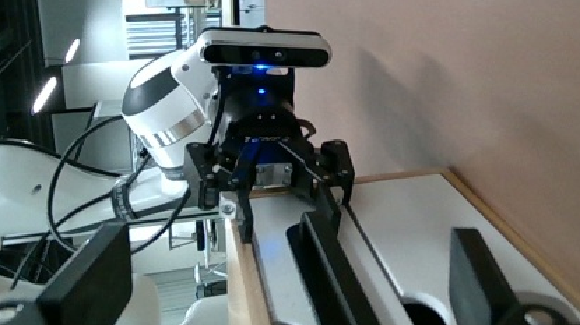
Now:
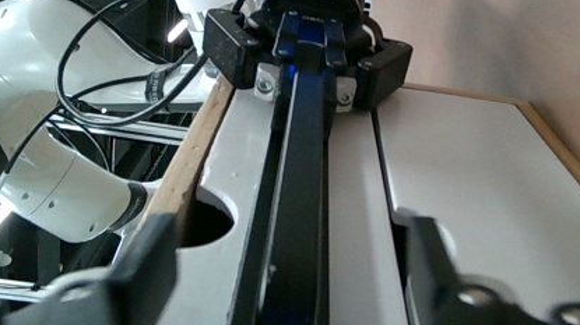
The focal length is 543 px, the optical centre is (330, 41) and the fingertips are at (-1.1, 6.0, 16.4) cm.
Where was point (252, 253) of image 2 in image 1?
out of view
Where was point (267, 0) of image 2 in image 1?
[229, 129]
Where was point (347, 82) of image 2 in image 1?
[336, 191]
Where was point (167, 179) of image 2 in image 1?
out of view
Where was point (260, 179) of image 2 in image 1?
[311, 300]
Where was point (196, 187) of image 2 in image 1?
[272, 323]
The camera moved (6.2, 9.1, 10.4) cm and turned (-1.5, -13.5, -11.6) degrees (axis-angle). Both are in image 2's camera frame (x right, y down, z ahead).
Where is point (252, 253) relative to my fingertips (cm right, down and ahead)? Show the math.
Same point in image 1: out of view, so can't triangulate
Estimated depth: about 17.9 cm
Right of the camera = (x - centre x) * depth / focal length = (252 - 330) * 17.9 / 543 = -2.6 cm
Down from the camera = (y - centre y) * depth / focal length = (253 - 41) * 17.9 / 543 = 7.0 cm
From the fingertips = (right, down, depth) - fingertips = (-2.6, 7.0, 17.9) - (-1.1, 6.0, 16.4) = (-1.5, 1.0, 1.5) cm
Would closing now pinch that exact spot? maybe
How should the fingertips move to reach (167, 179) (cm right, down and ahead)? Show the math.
Same point in image 1: out of view, so can't triangulate
Estimated depth: about 21.4 cm
Right of the camera = (x - centre x) * depth / focal length = (167 - 330) * 21.4 / 543 = -6.4 cm
Down from the camera = (y - centre y) * depth / focal length = (179 - 41) * 21.4 / 543 = 5.4 cm
From the fingertips = (right, down, depth) - fingertips = (-6.4, 5.4, 21.4) - (-1.1, 6.0, 16.4) = (-5.3, -0.6, 5.0) cm
Would closing now pinch that exact spot? no
